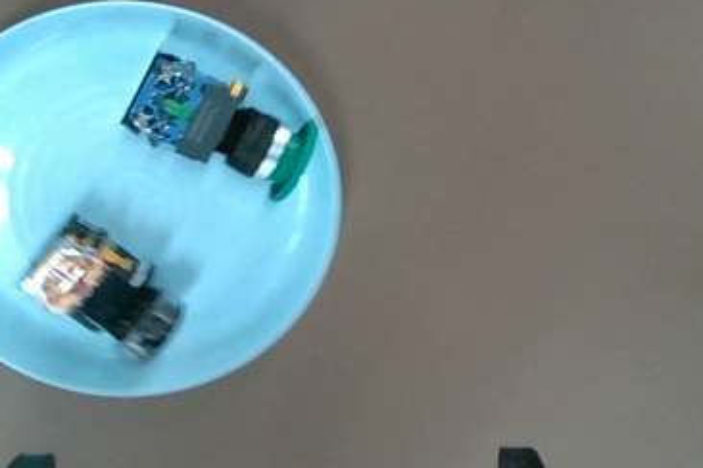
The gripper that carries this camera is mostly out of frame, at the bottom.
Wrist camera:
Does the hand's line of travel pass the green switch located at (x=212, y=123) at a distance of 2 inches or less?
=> no
